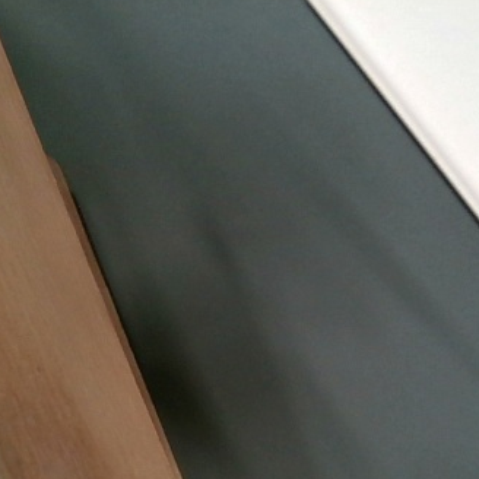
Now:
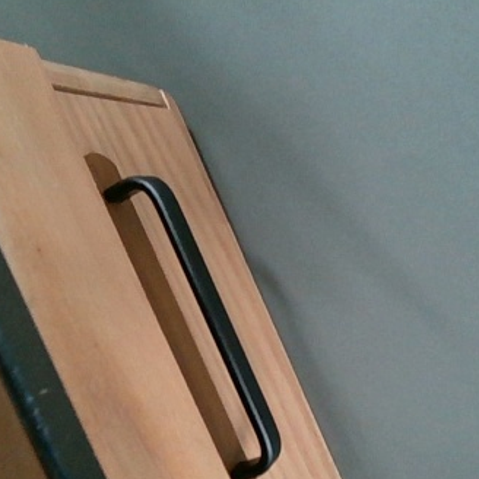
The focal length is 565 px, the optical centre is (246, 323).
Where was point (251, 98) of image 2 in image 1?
[121, 166]
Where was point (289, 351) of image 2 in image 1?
[159, 412]
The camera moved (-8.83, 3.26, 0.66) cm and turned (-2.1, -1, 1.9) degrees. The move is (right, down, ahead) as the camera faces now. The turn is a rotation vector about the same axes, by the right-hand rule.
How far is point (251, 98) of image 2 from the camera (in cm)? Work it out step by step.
Same point in image 1: (121, 166)
Lens distortion: small
Corrected for the turn = (121, 166) rotated by (2.1, 1, -1.9) degrees = (125, 148)
Shift in x = 125 - 251 = -126 px
Pixels from centre = 125 - 246 = -121 px
Depth = (focal length * move right - pixels from centre * move ahead) / shift = (565 * (-8.83) - (-121) * 0.66) / (-126) = (-4988.95 - (-79.86)) / (-126) = -4909.09 / (-126) = 39.0 cm
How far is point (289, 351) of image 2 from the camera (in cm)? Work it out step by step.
Same point in image 1: (159, 412)
Lens distortion: small
Corrected for the turn = (159, 412) rotated by (2.1, 1, -1.9) degrees = (172, 393)
Shift in x = 172 - 289 = -117 px
Pixels from centre = 172 - 246 = -74 px
Depth = (focal length * move right - pixels from centre * move ahead) / shift = (565 * (-8.83) - (-74) * 0.66) / (-117) = (-4988.95 - (-48.84)) / (-117) = -4940.11 / (-117) = 42.2 cm
